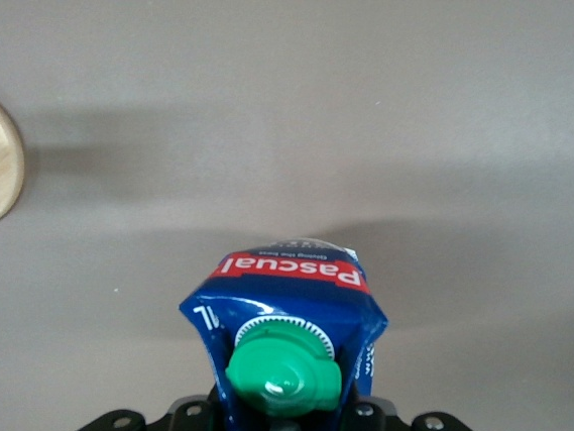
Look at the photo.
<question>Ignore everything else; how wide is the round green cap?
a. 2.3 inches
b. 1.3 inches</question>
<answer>b. 1.3 inches</answer>
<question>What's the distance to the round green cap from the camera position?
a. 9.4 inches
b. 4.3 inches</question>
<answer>b. 4.3 inches</answer>
